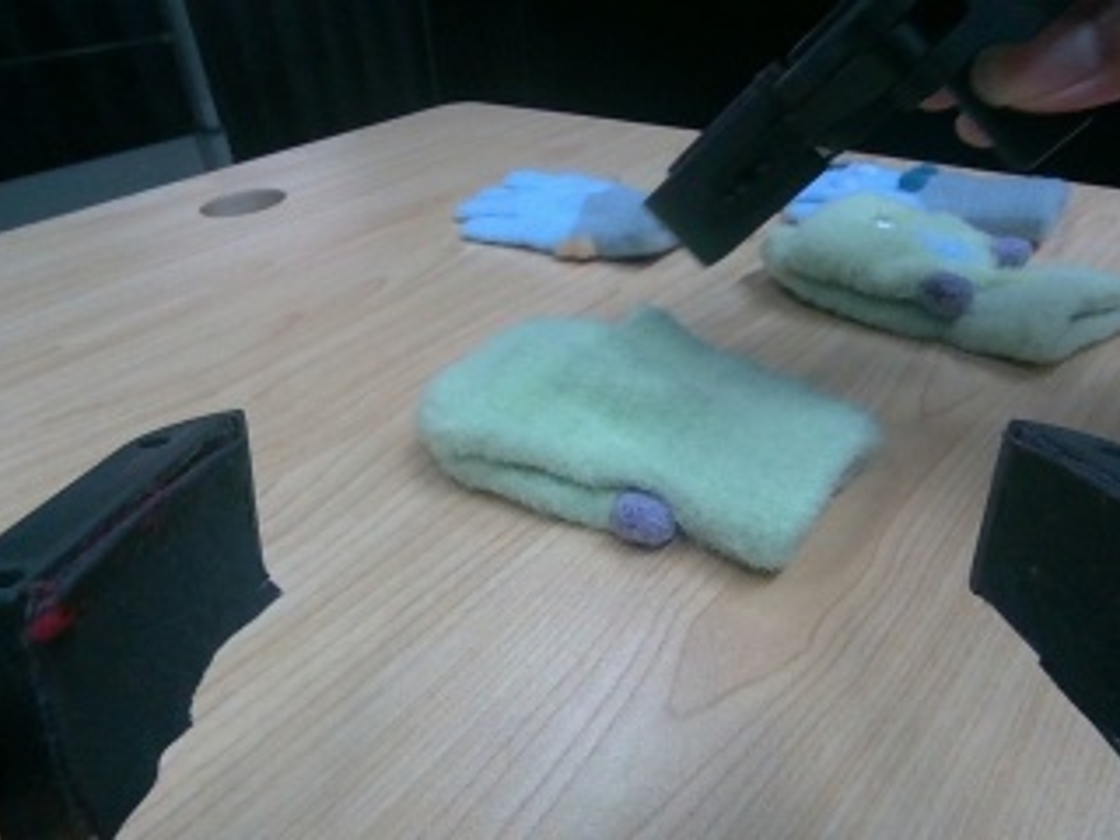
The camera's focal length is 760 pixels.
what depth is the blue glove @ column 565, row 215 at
roughly 35.7cm
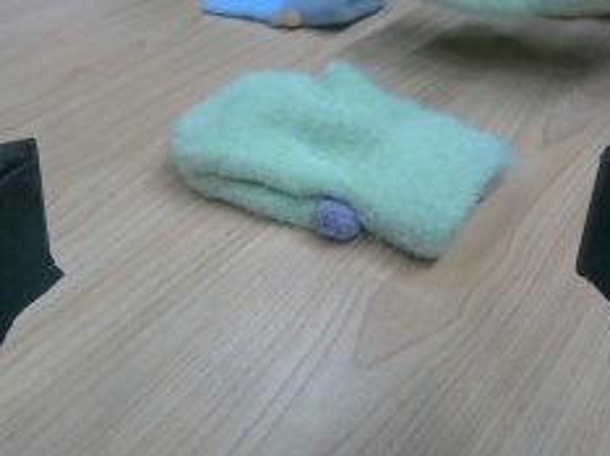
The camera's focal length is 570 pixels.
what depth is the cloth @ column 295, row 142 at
roughly 20.3cm
